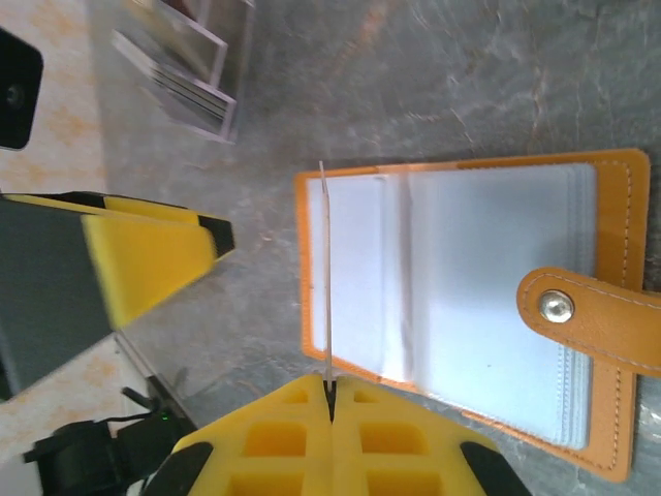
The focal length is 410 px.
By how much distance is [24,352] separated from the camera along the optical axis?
115 millimetres

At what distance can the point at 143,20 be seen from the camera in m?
0.238

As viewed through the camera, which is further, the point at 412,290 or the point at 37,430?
the point at 37,430

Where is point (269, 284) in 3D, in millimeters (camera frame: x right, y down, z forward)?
(-46, 28, 282)

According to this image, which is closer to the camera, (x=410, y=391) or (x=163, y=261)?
(x=163, y=261)

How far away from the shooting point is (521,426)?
0.144 metres

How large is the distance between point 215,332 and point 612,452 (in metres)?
0.314

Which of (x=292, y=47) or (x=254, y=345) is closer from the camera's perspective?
(x=292, y=47)

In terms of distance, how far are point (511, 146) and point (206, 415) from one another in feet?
1.341

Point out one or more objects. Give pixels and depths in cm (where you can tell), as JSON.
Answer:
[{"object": "tan credit card", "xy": [326, 279]}, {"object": "open orange card holder", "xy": [465, 310], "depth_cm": 15.3}]

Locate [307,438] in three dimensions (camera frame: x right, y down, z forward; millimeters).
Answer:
(-4, 31, 64)

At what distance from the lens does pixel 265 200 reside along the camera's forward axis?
0.268 metres

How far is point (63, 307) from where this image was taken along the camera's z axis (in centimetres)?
11.5

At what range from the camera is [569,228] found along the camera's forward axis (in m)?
0.122

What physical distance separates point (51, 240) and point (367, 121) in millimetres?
136

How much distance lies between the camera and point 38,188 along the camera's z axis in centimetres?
60.6

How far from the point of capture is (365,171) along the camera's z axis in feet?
0.613

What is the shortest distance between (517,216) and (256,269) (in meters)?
0.199
